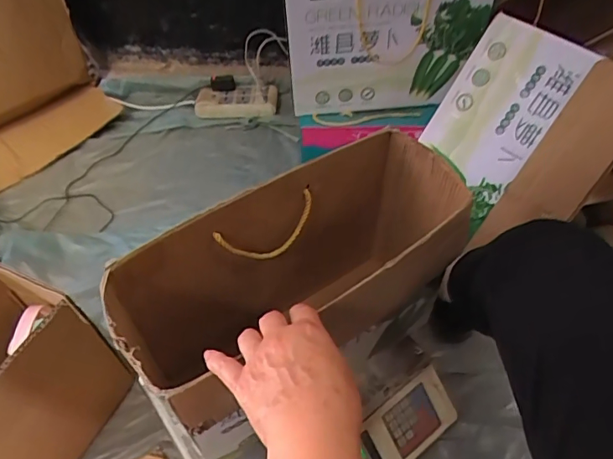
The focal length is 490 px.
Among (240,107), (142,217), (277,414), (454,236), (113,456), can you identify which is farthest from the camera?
(240,107)

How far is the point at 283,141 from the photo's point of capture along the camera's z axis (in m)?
1.121

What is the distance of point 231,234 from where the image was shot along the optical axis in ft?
1.812

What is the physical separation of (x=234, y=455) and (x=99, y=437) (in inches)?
10.18

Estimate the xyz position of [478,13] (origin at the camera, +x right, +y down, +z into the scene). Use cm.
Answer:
(29.7, -37.3, 84.0)

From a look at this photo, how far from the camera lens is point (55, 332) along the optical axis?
573 millimetres

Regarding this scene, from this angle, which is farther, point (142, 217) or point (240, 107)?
point (240, 107)

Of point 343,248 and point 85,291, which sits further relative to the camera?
point 85,291

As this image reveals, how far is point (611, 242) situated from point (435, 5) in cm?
52.1

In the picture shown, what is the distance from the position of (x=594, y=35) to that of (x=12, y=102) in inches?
48.47

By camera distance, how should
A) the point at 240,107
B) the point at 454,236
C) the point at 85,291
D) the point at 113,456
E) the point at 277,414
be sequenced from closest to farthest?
1. the point at 277,414
2. the point at 454,236
3. the point at 113,456
4. the point at 85,291
5. the point at 240,107

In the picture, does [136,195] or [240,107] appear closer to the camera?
[136,195]

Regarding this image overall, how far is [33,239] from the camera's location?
2.941 feet

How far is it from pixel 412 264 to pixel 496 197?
34.6 centimetres

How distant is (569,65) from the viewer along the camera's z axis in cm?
70.1

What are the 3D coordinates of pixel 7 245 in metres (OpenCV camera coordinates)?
(-0.537, 0.029, 0.880)

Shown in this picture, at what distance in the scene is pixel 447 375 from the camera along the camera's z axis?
75.7 centimetres

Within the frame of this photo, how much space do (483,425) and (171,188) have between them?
2.412 feet

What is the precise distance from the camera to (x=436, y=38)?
86.3 cm

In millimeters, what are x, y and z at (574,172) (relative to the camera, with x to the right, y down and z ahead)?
(390, -84, 708)

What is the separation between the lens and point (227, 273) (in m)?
0.607

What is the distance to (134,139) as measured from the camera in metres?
1.163

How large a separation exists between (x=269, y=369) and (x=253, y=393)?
0.061ft
